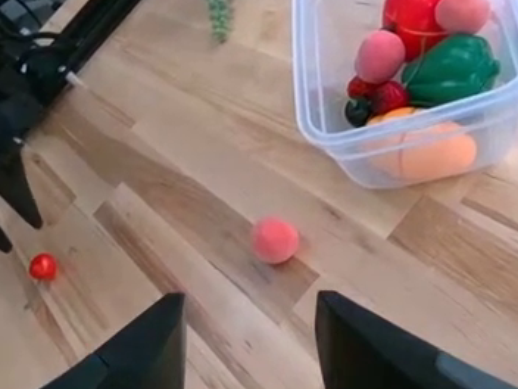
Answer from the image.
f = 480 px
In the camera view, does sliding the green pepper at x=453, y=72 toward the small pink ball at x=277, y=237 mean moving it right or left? left
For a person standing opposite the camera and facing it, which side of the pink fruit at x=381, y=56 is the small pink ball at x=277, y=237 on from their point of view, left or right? right
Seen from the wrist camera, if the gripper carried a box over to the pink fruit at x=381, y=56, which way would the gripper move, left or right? right
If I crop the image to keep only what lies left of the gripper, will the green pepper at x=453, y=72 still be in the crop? no
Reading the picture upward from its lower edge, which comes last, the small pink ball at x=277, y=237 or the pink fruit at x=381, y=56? the pink fruit
